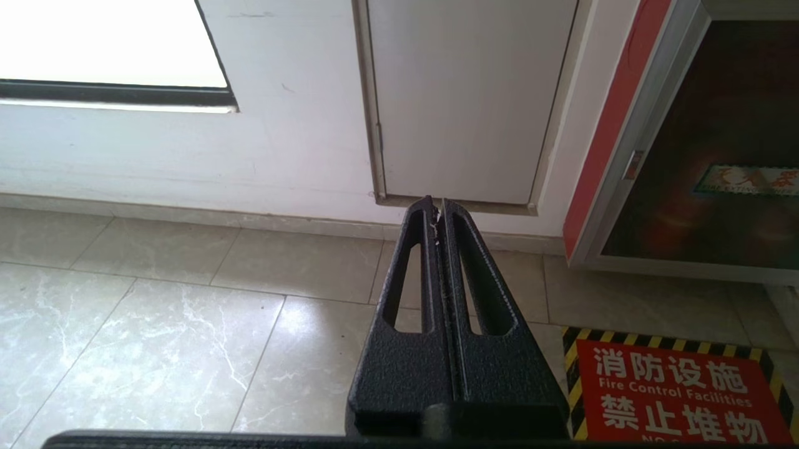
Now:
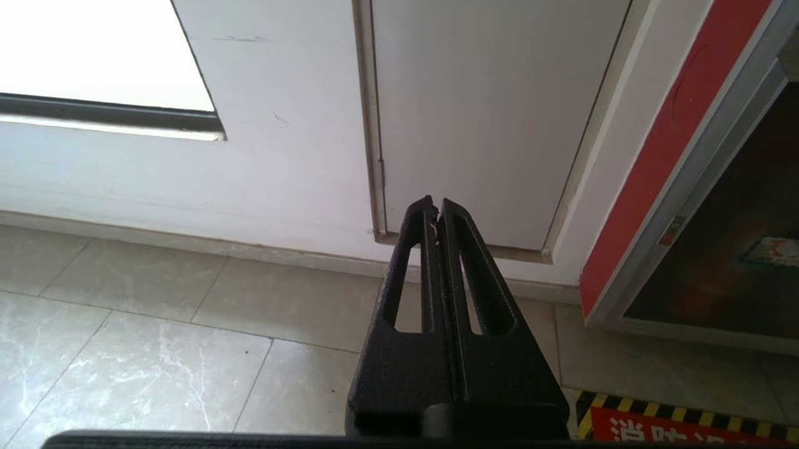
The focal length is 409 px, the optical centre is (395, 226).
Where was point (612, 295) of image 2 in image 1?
[589, 233]
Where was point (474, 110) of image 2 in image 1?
[459, 72]
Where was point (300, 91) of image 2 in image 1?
[304, 61]
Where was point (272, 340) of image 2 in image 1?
[285, 297]
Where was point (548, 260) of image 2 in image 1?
[534, 213]
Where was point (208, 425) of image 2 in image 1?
[232, 369]
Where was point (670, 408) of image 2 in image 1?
[647, 337]
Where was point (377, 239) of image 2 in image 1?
[377, 202]
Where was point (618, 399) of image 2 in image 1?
[600, 332]
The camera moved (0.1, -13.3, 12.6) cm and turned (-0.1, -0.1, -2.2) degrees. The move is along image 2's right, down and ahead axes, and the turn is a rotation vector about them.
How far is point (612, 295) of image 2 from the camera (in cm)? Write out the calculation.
In image 1: (589, 233)
Lens distortion: small
Without the rotation = (589, 233) rotated by (0.1, 0.1, 2.2) degrees = (589, 240)
Disparity in y = 240 − 295 = -55 px
Pixels from centre = 240 − 226 = 14 px
Depth = (focal length × move down − pixels from centre × move ahead) ÷ disparity = (409 × (-13.3) − 14 × 12.6) ÷ (-55) = (-5439.7 − 176.4) ÷ (-55) = -5616.1 ÷ (-55) = 102.1 cm
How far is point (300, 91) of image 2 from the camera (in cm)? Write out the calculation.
In image 1: (304, 61)
Lens distortion: small
Without the rotation = (304, 61) rotated by (0.1, 0.1, 2.2) degrees = (311, 57)
Disparity in y = 57 − 91 = -34 px
Pixels from centre = 57 − 226 = -169 px
Depth = (focal length × move down − pixels from centre × move ahead) ÷ disparity = (409 × (-13.3) − (-169) × 12.6) ÷ (-34) = (-5439.7 − (-2129.4)) ÷ (-34) = -3310.3 ÷ (-34) = 97.4 cm
